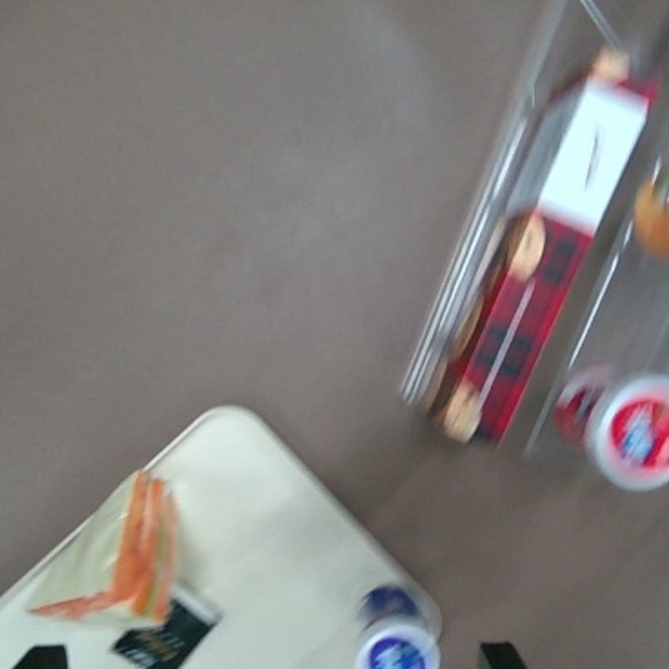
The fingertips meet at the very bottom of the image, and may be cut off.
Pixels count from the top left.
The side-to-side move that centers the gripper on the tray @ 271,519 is 34 mm to the left.
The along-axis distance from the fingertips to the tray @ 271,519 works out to 395 mm.
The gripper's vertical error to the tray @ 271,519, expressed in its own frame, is 85 mm down.
